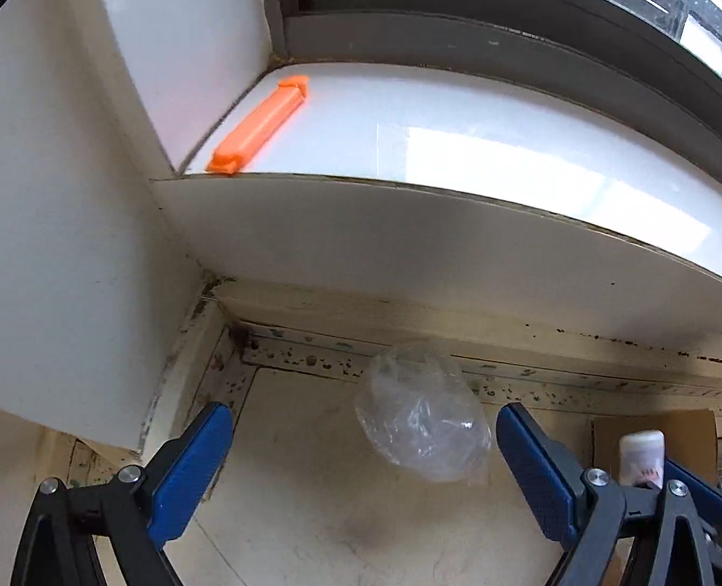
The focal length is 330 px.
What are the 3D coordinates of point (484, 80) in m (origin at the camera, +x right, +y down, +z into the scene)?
(0.062, -0.109, 0.134)

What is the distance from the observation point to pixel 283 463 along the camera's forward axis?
15.3cm

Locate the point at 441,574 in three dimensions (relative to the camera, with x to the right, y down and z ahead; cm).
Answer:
(4.1, 14.0, 11.8)

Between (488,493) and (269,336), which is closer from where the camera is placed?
(488,493)

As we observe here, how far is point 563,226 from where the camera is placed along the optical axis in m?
0.090

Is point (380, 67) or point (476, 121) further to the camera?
point (380, 67)

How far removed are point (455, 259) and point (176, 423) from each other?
0.475ft

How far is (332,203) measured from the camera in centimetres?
10.6

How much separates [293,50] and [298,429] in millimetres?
208

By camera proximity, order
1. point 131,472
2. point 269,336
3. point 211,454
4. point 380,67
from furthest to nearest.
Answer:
1. point 269,336
2. point 380,67
3. point 211,454
4. point 131,472

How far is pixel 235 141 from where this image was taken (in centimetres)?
10.6

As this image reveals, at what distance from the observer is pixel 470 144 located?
0.341ft

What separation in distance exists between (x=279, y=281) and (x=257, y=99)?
8.9 cm

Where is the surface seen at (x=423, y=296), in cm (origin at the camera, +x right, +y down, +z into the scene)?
(2.8, 0.1, 14.5)

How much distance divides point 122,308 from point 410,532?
0.543 ft

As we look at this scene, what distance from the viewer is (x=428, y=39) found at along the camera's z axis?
0.130 metres

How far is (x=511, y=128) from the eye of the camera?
11.1 centimetres

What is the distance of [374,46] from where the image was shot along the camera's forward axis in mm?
139

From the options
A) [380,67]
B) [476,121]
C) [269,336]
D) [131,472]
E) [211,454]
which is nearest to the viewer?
[131,472]

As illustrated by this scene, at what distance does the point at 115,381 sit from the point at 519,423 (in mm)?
150

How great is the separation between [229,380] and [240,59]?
0.170 meters

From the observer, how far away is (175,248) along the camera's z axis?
135 mm

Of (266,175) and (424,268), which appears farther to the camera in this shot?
(424,268)
